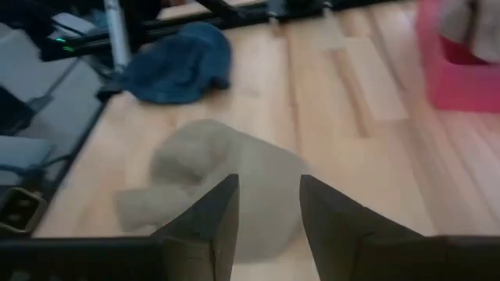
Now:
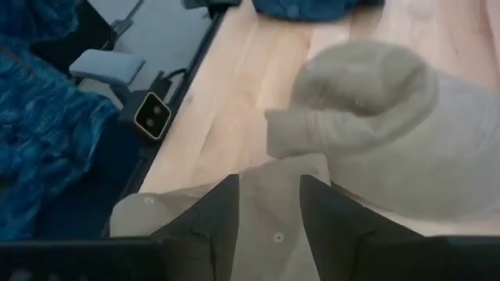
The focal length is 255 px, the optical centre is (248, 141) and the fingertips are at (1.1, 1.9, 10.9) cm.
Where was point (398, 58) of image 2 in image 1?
[219, 134]
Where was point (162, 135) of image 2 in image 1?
[33, 224]
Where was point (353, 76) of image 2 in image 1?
[189, 151]
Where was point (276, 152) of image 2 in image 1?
[128, 226]
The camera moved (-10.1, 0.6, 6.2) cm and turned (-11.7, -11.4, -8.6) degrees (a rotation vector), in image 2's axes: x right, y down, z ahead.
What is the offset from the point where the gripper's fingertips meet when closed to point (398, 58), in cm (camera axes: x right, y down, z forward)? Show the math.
In image 1: (219, 134)
Lens distortion: small
Without the rotation = (219, 134) rotated by (11.7, 11.4, 8.6) degrees = (275, 80)
Parallax in x = 275 − 398 = -123 px
Pixels from centre = 275 − 248 = 27 px
Depth = (focal length × move right − pixels from centre × move ahead) ÷ parallax = (255 × (-10.1) − 27 × 6.2) ÷ (-123) = (-2575.5 − 167.4) ÷ (-123) = -2742.9 ÷ (-123) = 22.3 cm
Right of the camera ≈ 13.2 cm
Down from the camera ≈ -7.5 cm
From the fingertips = (right, down, depth) − fingertips = (13.2, -7.5, 22.3) − (1.1, 1.9, 10.9) = (12.1, -9.4, 11.4) cm
If I closed now, would that point be between the fingertips? no
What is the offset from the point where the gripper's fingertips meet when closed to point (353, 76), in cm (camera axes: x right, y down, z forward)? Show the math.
In image 1: (189, 151)
Lens distortion: small
Without the rotation = (189, 151) rotated by (11.7, 11.4, 8.6) degrees = (243, 94)
Parallax in x = 243 − 353 = -110 px
Pixels from centre = 243 − 248 = -5 px
Depth = (focal length × move right − pixels from centre × move ahead) ÷ parallax = (255 × (-10.1) − (-5) × 6.2) ÷ (-110) = (-2575.5 − (-31)) ÷ (-110) = -2544.5 ÷ (-110) = 23.1 cm
Right of the camera = (x − centre x) × depth ÷ focal length = (353 − 248) × 23.1 ÷ 255 = 9.5 cm
Down from the camera = (y − centre y) × depth ÷ focal length = (76 − 141) × 23.1 ÷ 255 = -5.9 cm
From the fingertips = (right, down, depth) − fingertips = (9.5, -5.9, 23.1) − (1.1, 1.9, 10.9) = (8.4, -7.8, 12.2) cm
If I closed now, would that point be between the fingertips? no
